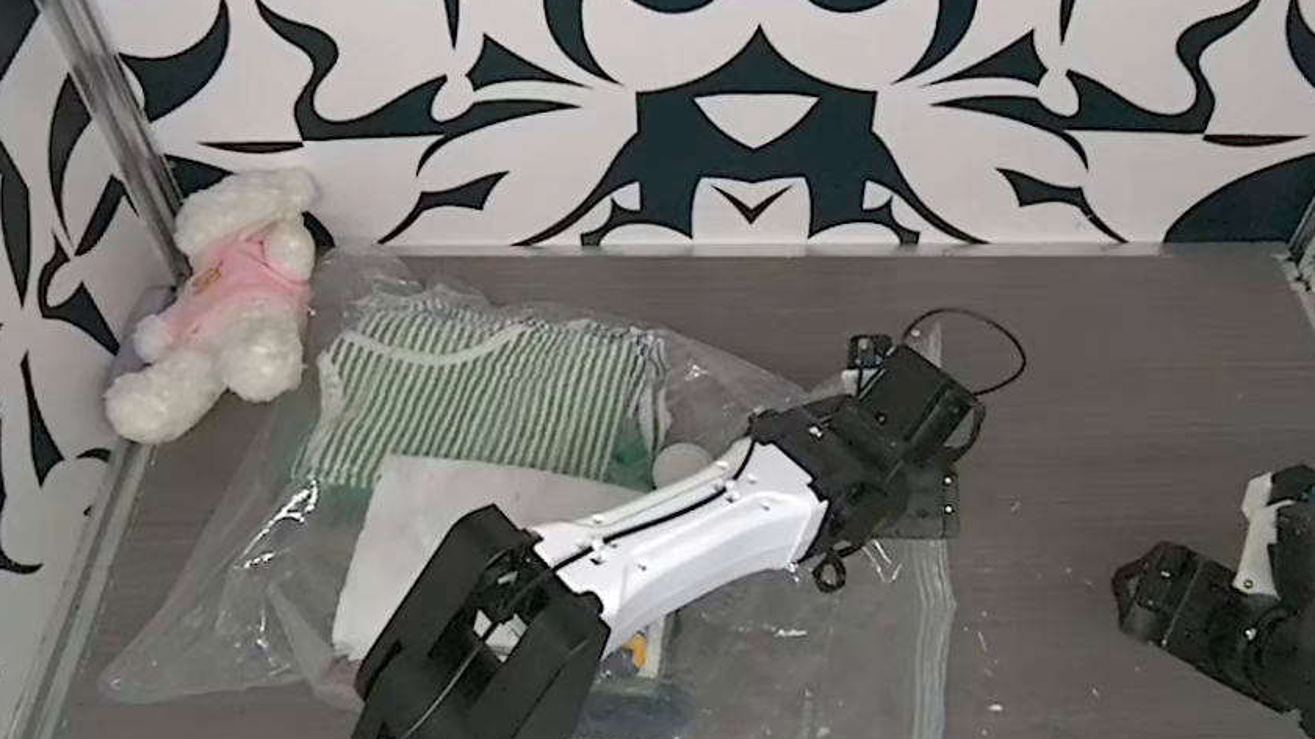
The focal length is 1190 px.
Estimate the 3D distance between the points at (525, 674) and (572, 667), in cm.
2.5
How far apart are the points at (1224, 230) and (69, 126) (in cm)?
113.3
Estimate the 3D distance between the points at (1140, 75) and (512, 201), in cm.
62.3
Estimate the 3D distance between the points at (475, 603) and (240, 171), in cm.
79.2
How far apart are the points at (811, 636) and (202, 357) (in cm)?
57.5
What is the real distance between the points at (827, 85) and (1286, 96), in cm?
43.7
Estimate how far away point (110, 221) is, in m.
1.136
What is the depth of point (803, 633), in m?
0.951
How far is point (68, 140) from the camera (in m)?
1.067
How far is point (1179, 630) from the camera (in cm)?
74.0
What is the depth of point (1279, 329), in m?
1.203
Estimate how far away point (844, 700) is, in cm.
90.3
